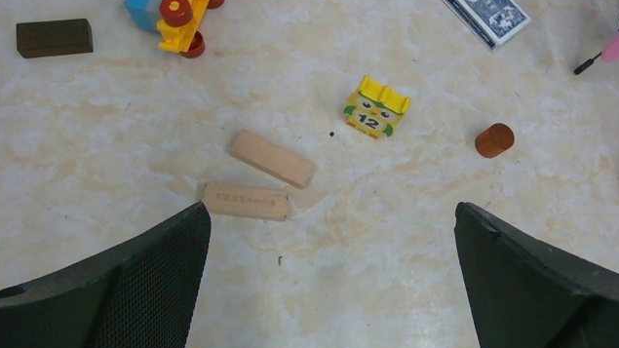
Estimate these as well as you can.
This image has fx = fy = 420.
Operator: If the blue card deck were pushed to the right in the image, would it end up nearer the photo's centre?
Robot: no
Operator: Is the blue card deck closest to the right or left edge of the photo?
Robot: right
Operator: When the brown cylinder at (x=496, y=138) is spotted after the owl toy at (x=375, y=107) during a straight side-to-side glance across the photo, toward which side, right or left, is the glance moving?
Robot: right
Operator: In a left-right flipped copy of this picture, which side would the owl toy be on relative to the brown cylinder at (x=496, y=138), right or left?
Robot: right
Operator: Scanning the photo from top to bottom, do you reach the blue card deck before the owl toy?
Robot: yes
